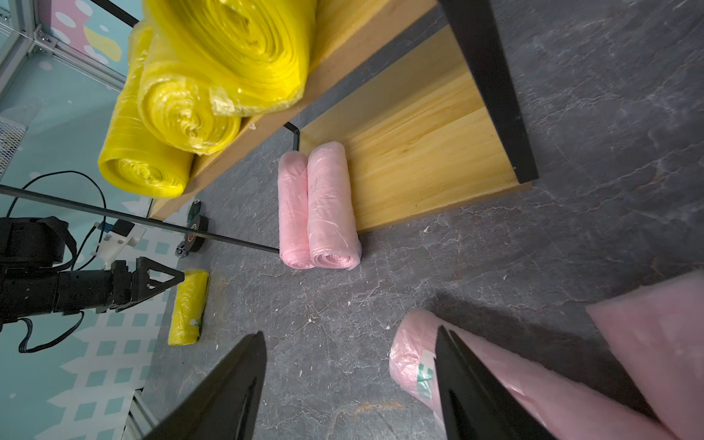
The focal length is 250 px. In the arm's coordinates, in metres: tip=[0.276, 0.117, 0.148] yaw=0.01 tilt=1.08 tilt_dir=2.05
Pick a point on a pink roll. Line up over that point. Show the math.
Pink roll: at (336, 248)
Going straight down, the gripper lands at: (464, 346)
Offset right in the picture: about -0.087 m
Offset up in the picture: about 0.078 m
Picture right, in the arm's axes = (cos(yaw), sin(yaw)) = (cos(0.01), sin(0.01)) = (1.000, 0.010)
Picture up, in the arm's axes = (-sin(yaw), cos(yaw)) = (-0.010, 1.000)
Move = offset right * picture right + offset up * picture up = -0.087 * (1.000, 0.010) + 0.078 * (-0.010, 1.000) = (-0.088, 0.077) m
Target = tip + move = (0.276, 0.117) + (-0.088, 0.077) = (0.188, 0.194) m
Distance to move = sqrt((-0.088)^2 + 0.077^2) = 0.117 m
Lined up before the move (within 0.02 m)? 0.117 >= 0.02, so no
